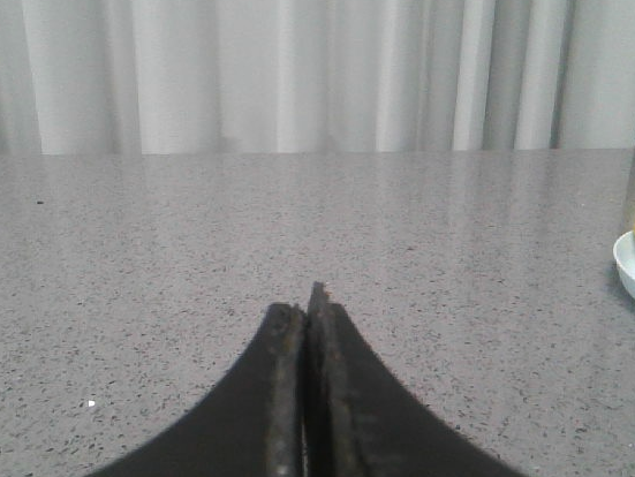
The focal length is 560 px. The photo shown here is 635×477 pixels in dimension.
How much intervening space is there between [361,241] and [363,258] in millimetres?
33

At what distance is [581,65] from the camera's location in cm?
75.0

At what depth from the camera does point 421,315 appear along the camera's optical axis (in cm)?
33.7

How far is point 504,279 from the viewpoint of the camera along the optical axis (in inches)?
15.09

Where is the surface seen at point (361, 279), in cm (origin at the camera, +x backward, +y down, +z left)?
(-38.1, 2.7, -2.9)

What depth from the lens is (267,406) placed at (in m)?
0.078

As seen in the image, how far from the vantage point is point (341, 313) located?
116mm

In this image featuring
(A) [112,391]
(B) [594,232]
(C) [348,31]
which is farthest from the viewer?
(C) [348,31]

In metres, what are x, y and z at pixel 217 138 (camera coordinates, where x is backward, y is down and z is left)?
(-0.752, -0.134, 0.135)

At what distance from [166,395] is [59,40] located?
0.581 m

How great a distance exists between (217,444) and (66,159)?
0.727 metres

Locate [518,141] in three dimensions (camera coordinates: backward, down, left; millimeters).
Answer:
(-771, -133, -272)

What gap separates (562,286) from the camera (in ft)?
1.221

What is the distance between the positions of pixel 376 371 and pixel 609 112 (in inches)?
30.96

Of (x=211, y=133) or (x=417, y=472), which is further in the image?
(x=211, y=133)

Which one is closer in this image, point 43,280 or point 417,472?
point 417,472

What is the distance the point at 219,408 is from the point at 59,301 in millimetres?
312

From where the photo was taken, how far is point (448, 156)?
72.8cm

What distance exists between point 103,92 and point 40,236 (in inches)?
13.22

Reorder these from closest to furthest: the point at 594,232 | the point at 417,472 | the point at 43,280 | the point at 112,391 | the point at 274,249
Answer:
the point at 417,472, the point at 112,391, the point at 43,280, the point at 274,249, the point at 594,232

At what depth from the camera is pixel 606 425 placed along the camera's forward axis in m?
0.249

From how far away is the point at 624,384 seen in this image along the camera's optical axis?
0.276 m

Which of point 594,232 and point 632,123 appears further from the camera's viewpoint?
point 632,123
